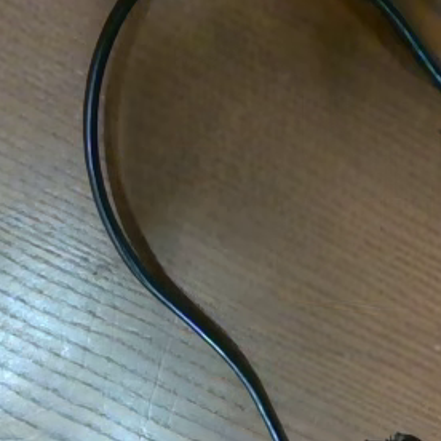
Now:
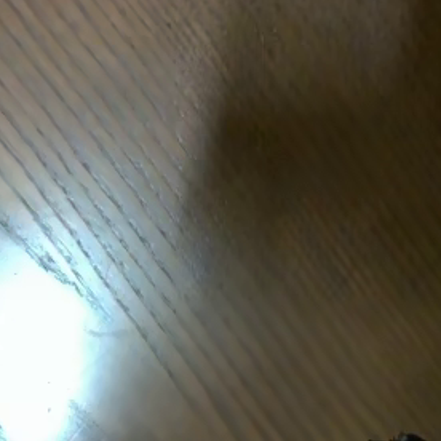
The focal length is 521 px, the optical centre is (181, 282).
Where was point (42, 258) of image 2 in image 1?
out of view
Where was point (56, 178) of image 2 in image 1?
out of view
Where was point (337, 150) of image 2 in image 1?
out of view
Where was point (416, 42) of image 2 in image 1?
out of view
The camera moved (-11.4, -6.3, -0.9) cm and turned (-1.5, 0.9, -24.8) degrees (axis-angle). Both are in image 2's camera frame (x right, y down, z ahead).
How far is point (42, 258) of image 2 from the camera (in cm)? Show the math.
Same point in image 1: out of view, so can't triangulate
Depth by eye ~ 18.9 cm
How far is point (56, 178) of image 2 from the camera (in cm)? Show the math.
Same point in image 1: out of view, so can't triangulate
Depth by eye ~ 18.1 cm
